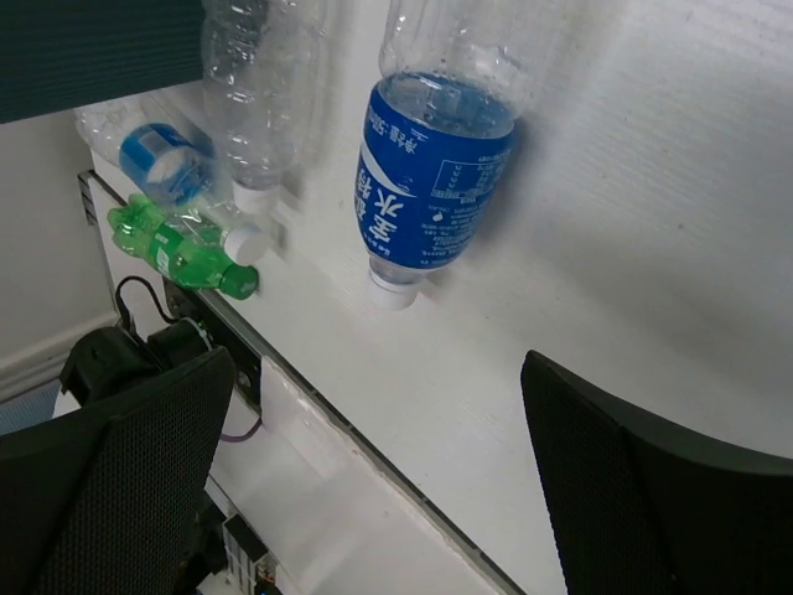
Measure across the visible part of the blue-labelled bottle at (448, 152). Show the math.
Real size ≈ 6.0 cm
Opposite edges: (364, 134), (504, 165)
Size in pixels = √((504 − 364)² + (165 − 134)²) = 143 px
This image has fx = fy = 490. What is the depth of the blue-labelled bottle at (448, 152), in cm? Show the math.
Distance from the camera = focal length × real size ÷ size in pixels = 490 × 6.0 ÷ 143 = 20.6 cm
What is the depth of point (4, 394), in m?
0.767
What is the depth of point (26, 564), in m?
0.069
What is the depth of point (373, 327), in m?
0.356
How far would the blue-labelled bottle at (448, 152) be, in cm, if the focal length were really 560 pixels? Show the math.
Distance from the camera = focal length × real size ÷ size in pixels = 560 × 6.0 ÷ 143 = 23.5 cm
